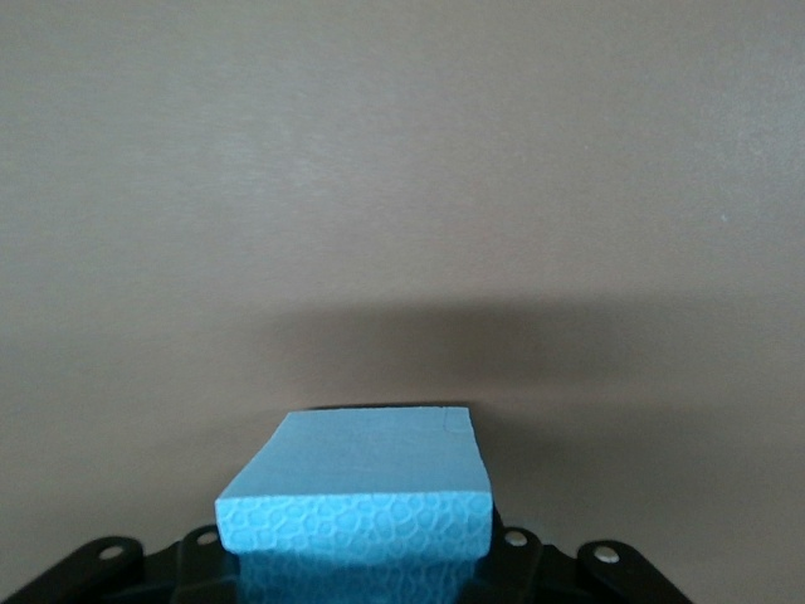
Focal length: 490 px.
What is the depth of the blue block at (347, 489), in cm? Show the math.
True size ≈ 5.9 cm
Edges: (217, 498), (488, 481)
Size in pixels = √((488 − 217)² + (498 − 481)²) = 272 px
Distance from the camera = focal length × true size / size in pixels = 490 × 5.9 / 272 = 10.6 cm
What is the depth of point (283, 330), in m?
0.167
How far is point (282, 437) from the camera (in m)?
0.142
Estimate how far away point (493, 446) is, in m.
0.174
